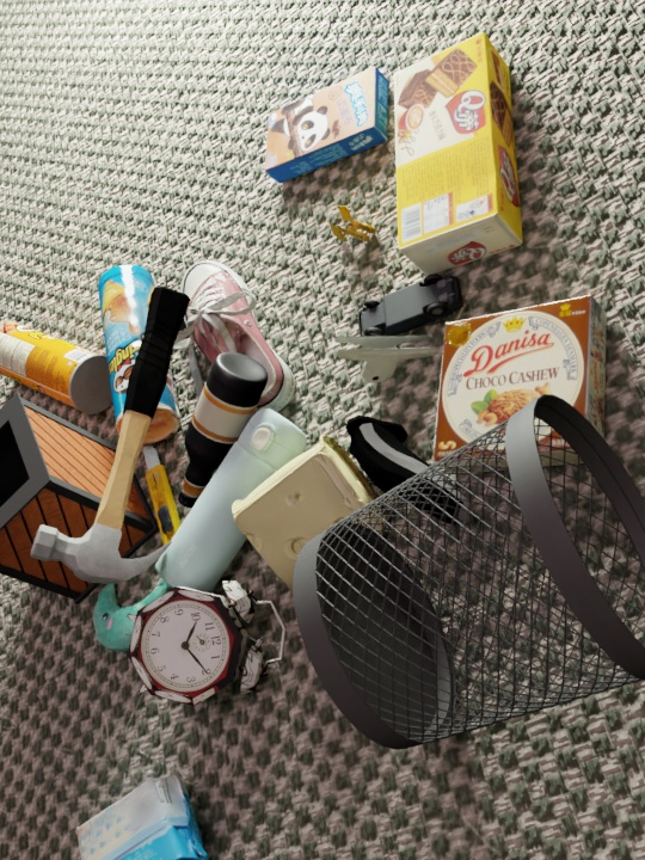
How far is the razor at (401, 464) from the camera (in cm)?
102.5
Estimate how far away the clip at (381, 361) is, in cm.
110.0
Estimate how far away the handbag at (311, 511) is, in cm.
105.1
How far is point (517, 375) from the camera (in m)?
0.968
